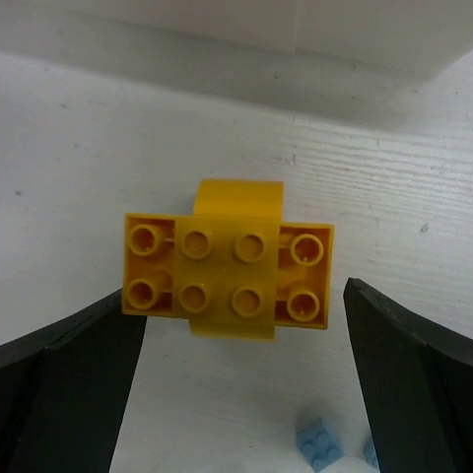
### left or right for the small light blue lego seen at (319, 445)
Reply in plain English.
Right!

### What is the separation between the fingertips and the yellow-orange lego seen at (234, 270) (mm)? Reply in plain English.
Estimated at 40 mm.

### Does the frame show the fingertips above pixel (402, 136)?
No.

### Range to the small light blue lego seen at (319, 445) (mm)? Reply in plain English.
175 mm, roughly.

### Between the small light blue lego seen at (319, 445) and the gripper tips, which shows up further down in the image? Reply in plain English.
The small light blue lego seen at (319, 445) is further down in the image.

